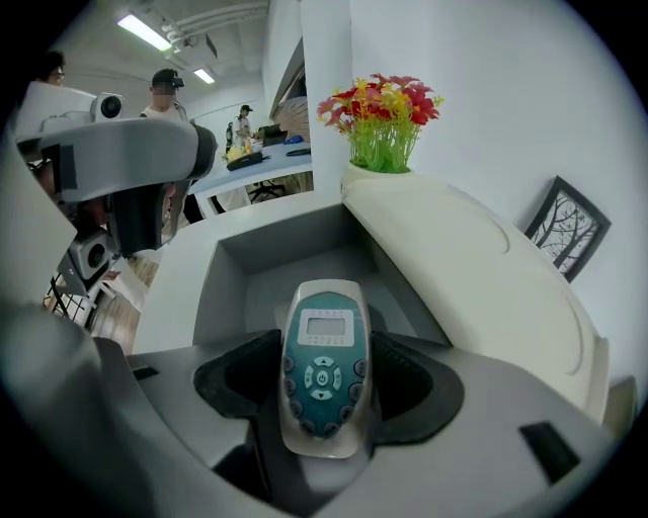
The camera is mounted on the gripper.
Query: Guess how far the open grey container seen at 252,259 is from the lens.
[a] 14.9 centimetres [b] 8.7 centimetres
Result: [a] 14.9 centimetres
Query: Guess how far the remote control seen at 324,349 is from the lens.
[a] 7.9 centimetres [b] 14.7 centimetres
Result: [a] 7.9 centimetres
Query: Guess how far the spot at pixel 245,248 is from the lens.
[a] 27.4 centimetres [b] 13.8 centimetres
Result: [b] 13.8 centimetres
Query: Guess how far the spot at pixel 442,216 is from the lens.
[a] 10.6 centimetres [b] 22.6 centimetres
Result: [a] 10.6 centimetres
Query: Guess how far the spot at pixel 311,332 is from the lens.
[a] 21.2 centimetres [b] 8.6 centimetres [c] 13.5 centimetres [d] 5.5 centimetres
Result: [b] 8.6 centimetres
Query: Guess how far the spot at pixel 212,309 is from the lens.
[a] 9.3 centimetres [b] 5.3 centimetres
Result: [a] 9.3 centimetres
